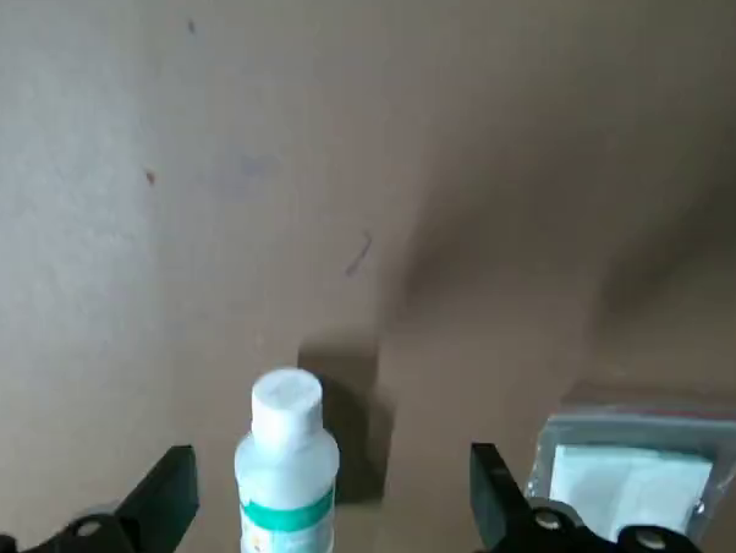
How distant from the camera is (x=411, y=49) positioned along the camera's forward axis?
15.6cm

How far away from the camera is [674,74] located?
15.3 cm

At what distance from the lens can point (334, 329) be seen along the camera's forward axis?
205mm

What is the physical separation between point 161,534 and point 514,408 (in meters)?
0.16

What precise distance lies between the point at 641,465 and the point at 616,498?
2.3 cm

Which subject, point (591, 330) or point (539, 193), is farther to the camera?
point (591, 330)

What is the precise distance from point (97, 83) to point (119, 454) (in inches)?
7.29

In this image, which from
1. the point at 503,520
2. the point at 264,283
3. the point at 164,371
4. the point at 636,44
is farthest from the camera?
the point at 164,371

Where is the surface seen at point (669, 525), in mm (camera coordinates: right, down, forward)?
(150, 124, 234)

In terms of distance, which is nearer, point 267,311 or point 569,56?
point 569,56

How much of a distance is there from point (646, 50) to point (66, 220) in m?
0.22

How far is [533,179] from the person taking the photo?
171mm

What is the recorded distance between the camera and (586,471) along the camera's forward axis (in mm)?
223

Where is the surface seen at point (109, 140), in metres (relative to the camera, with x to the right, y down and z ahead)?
(-0.097, -0.051, 0.176)

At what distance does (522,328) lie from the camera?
19.8 cm

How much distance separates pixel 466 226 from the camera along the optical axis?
0.18 metres

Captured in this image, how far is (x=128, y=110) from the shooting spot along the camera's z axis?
170mm

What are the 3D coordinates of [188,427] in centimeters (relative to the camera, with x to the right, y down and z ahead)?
(-9.0, 7.6, 23.5)

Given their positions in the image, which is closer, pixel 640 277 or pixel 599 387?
pixel 640 277

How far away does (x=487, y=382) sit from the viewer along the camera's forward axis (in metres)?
0.21

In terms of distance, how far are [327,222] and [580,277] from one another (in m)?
0.10

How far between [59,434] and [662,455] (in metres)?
0.30

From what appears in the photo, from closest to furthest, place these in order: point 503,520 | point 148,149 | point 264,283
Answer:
point 503,520 → point 148,149 → point 264,283
